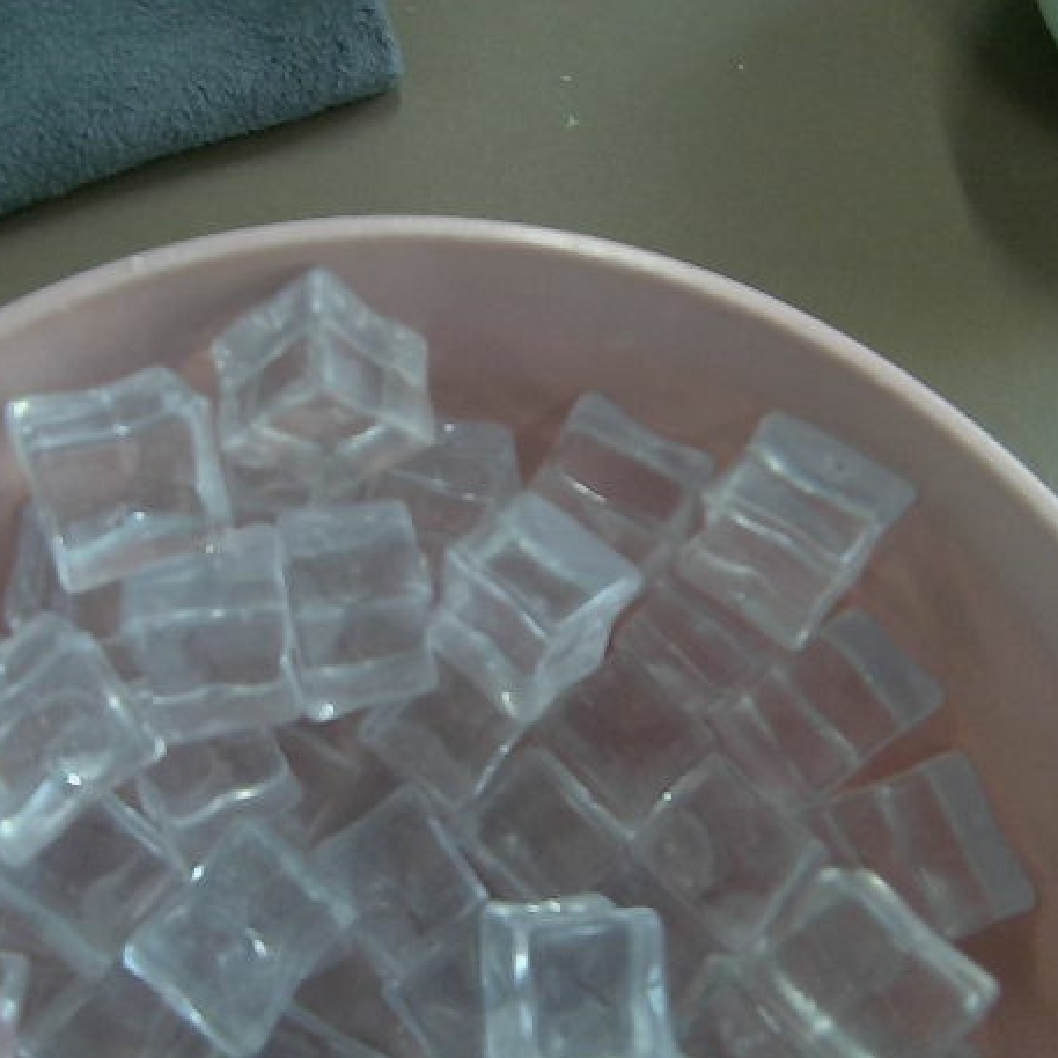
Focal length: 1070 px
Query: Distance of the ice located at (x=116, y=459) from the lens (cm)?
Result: 14.7
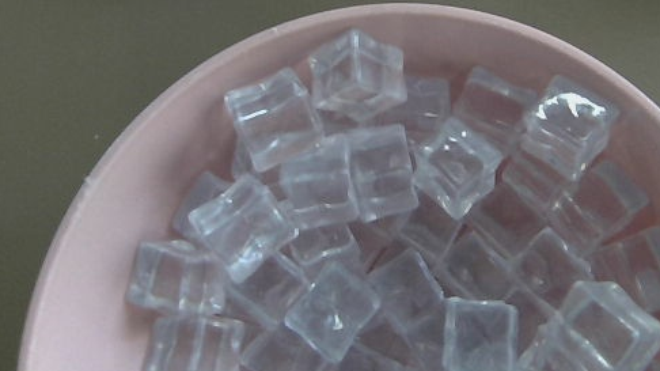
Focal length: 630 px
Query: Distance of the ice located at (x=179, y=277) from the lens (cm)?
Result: 19.7
